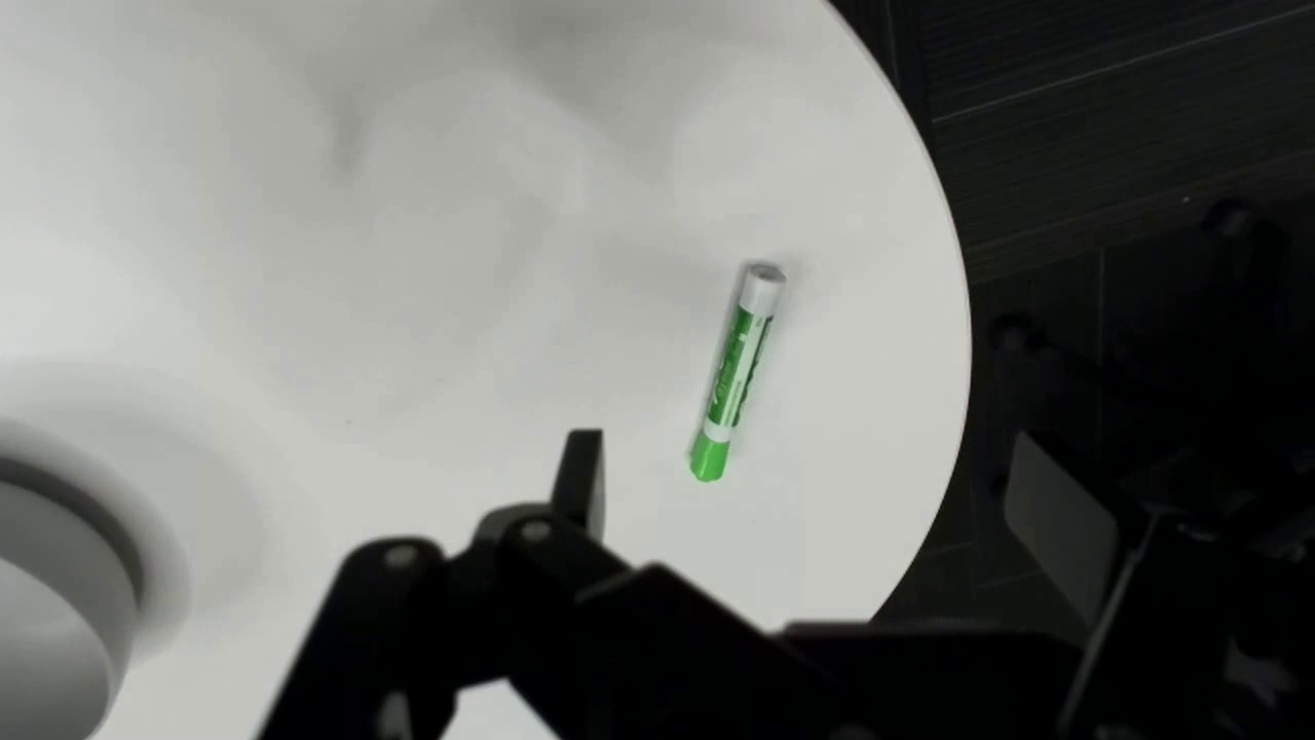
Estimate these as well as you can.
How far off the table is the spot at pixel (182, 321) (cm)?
0.0 cm
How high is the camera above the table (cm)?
32.6 cm
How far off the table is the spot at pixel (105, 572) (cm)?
4.1 cm
